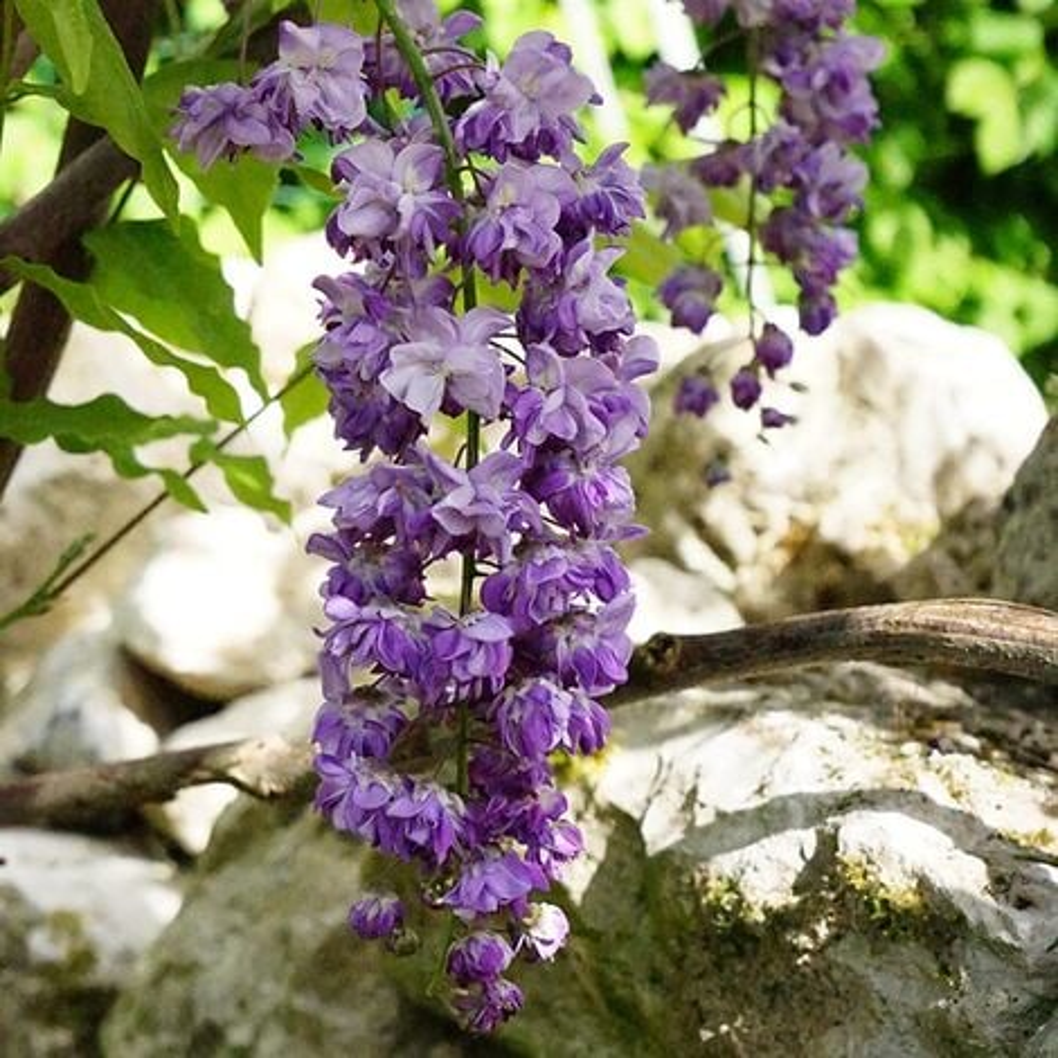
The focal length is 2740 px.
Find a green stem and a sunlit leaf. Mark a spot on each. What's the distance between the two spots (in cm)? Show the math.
Green stem: at (752, 181), depth ~ 105.4 cm
Sunlit leaf: at (174, 291), depth ~ 99.8 cm
Gap across the image ~ 22.0 cm
Depth gap = 105.4 - 99.8 = 5.6 cm
Distance = sqrt(gap across the image**2 + depth gap**2) = sqrt(22.0**2 + 5.6**2) = 22.7 cm
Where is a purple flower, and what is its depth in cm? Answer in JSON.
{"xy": [527, 104], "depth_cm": 75.8}
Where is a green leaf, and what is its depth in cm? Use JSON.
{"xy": [223, 176], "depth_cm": 93.7}
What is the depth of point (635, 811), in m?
1.077
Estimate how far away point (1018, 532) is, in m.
1.125
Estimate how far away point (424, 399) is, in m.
0.732
